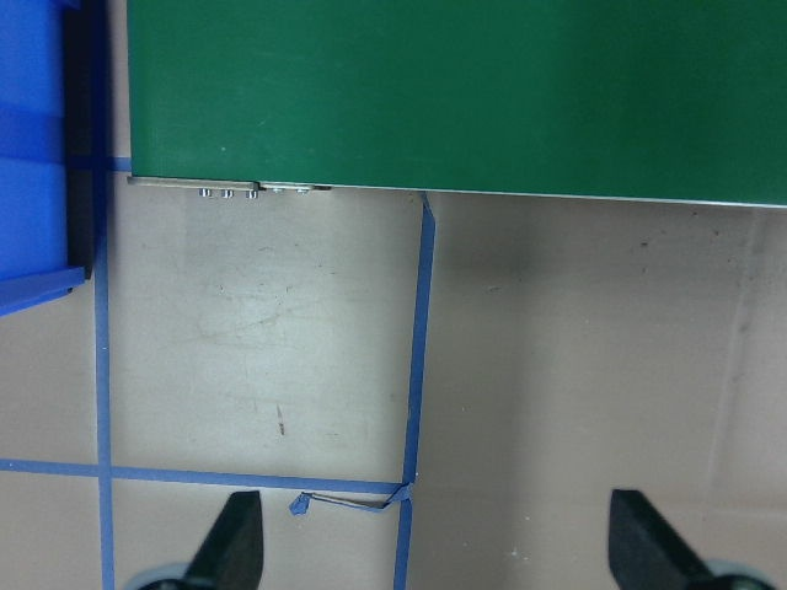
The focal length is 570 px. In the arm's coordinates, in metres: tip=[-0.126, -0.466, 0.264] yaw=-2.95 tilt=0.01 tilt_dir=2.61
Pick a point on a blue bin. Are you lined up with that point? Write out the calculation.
Blue bin: at (37, 275)
Spot straight below the gripper: (412, 329)
Gap right in the picture ≈ -0.245 m
Gap up in the picture ≈ 0.051 m
Picture right, in the arm's axes = (cos(yaw), sin(yaw)) = (cos(-2.95), sin(-2.95)) = (-0.982, -0.190)
Picture up, in the arm's axes = (-sin(yaw), cos(yaw)) = (0.190, -0.982)
Move = gap right × picture right + gap up × picture up = -0.245 × (-0.982, -0.190) + 0.051 × (0.190, -0.982) = (0.250, -0.004) m
Goal = tip + move = (-0.126, -0.466) + (0.250, -0.004) = (0.124, -0.470) m
Length of the move = √(0.250² + (-0.004)²) = 0.250 m
Lined up (within 0.02 m)? 0.250 ≥ 0.02, so no
